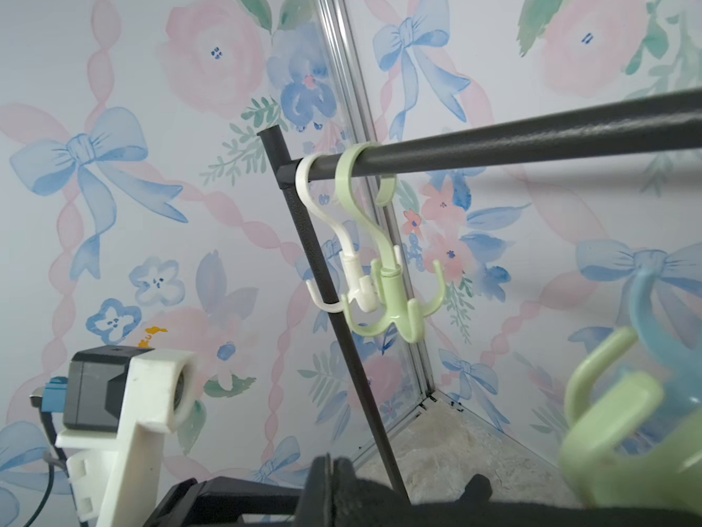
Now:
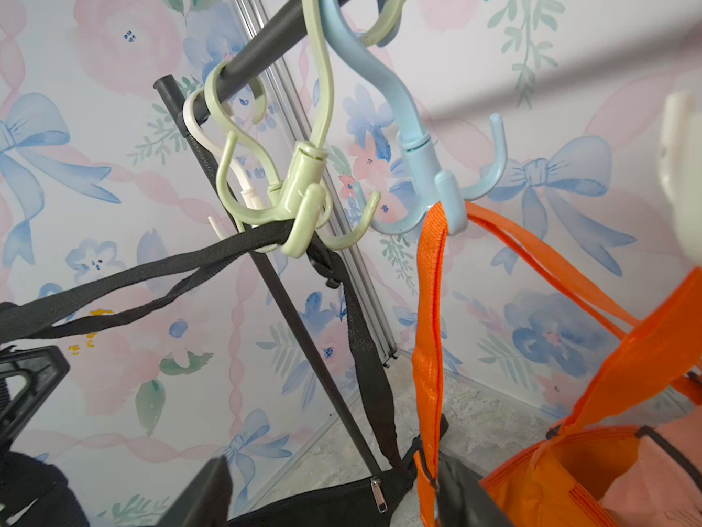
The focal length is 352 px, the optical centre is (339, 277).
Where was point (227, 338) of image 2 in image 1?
[272, 364]
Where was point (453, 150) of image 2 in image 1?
[549, 217]
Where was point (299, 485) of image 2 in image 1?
hidden
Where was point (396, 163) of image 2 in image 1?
[474, 214]
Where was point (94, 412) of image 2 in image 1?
hidden
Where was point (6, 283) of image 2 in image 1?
[70, 296]
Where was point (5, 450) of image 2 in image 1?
moved
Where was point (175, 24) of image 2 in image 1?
[261, 43]
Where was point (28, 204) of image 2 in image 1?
[100, 219]
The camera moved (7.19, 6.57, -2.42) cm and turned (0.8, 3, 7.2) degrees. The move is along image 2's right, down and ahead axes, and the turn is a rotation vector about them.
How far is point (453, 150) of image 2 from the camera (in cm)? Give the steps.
Match in image 1: (549, 217)
Lens distortion: small, but non-square pixels can throw off triangulation
Depth ≈ 47.6 cm
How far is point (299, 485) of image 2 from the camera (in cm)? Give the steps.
Match in image 1: hidden, so can't triangulate
Depth ≈ 64.6 cm
